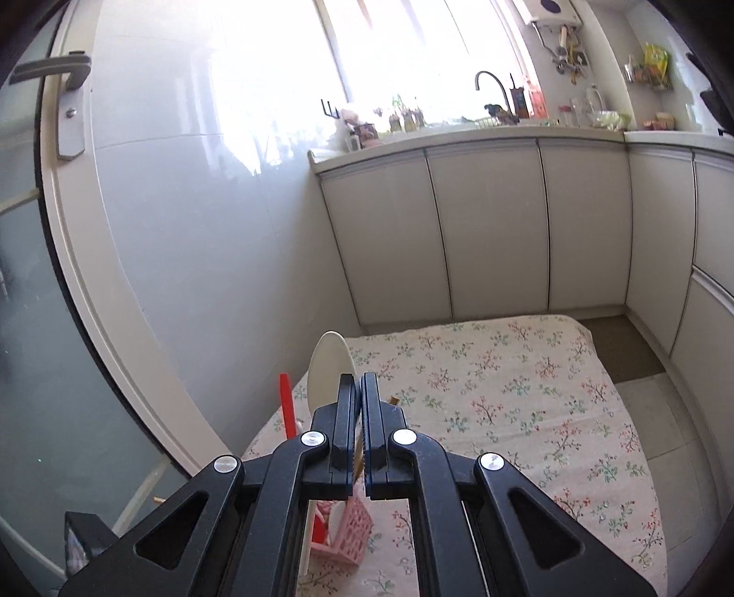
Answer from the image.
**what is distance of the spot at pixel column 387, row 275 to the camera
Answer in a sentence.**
The spot at pixel column 387, row 275 sits about 1073 mm away.

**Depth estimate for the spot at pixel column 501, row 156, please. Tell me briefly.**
Roughly 735 mm.

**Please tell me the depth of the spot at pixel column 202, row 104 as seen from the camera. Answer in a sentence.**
I'd say 449 mm.

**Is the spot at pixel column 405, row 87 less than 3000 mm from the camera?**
Yes

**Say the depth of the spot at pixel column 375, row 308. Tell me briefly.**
1163 mm from the camera.

